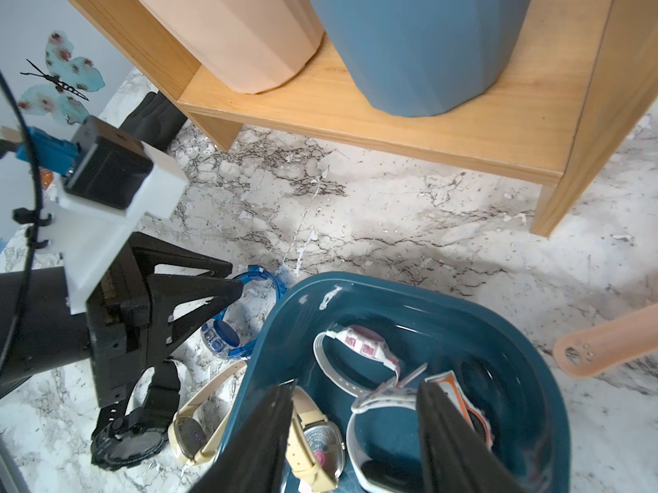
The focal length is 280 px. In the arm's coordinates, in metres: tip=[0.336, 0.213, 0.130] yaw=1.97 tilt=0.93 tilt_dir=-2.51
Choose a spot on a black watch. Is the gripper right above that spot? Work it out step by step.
Black watch: pixel (127, 438)
Going straight down, the gripper lands at: (388, 393)
Gap right in the image: about -0.201 m
Gap up in the image: about -0.032 m
Image right, in the arm's axes = (cos(yaw), sin(yaw)) = (cos(1.97), sin(1.97)) = (-0.389, 0.921)
Image up, in the arm's axes = (-sin(yaw), cos(yaw)) = (-0.921, -0.389)
Move = gap right * image right + gap up * image up = -0.201 * (-0.389, 0.921) + (-0.032) * (-0.921, -0.389) = (0.108, -0.173) m
Goal = tip + move = (0.336, 0.213) + (0.108, -0.173) = (0.444, 0.040) m
Distance to move = sqrt(0.108^2 + (-0.173)^2) = 0.204 m
Lined up (within 0.02 m)? 0.204 >= 0.02, so no
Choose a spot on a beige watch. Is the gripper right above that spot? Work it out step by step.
Beige watch: pixel (314, 452)
Going straight down, the gripper lands at: (388, 393)
Gap right in the image: about -0.056 m
Gap up in the image: about -0.035 m
Image right, in the arm's axes = (cos(yaw), sin(yaw)) = (cos(1.97), sin(1.97)) = (-0.389, 0.921)
Image up, in the arm's axes = (-sin(yaw), cos(yaw)) = (-0.921, -0.389)
Move = gap right * image right + gap up * image up = -0.056 * (-0.389, 0.921) + (-0.035) * (-0.921, -0.389) = (0.054, -0.038) m
Goal = tip + move = (0.336, 0.213) + (0.054, -0.038) = (0.390, 0.175) m
Distance to move = sqrt(0.054^2 + (-0.038)^2) = 0.066 m
Lined up (within 0.02 m)? 0.066 >= 0.02, so no
